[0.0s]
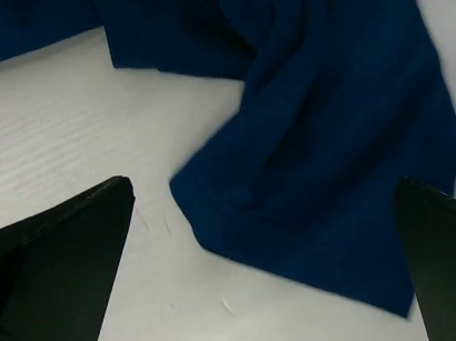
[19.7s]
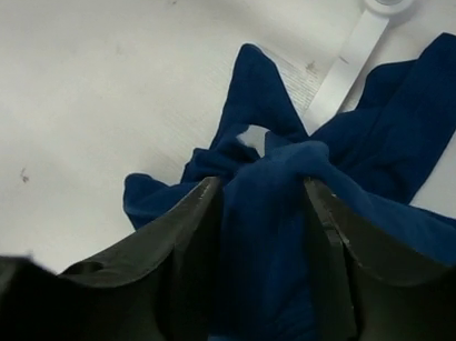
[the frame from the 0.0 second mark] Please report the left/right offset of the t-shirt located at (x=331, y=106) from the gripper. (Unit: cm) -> 3.7 cm to the right.
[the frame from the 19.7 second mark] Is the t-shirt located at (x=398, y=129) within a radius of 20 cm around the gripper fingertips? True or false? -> False.
